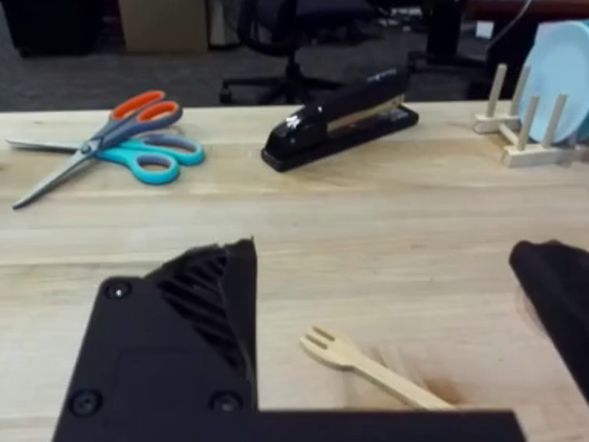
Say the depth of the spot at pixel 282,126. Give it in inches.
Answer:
Roughly 21.2 inches.
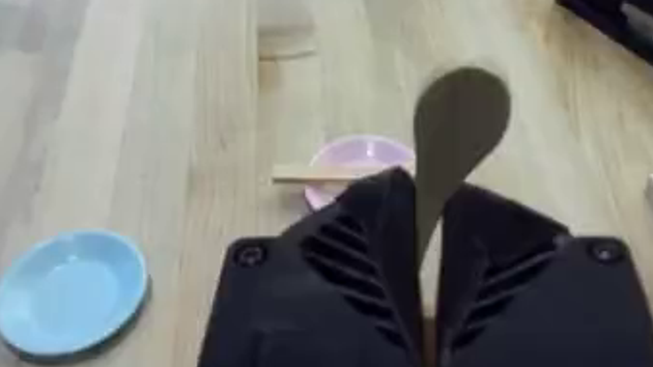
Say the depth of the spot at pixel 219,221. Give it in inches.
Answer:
Roughly 18.0 inches.
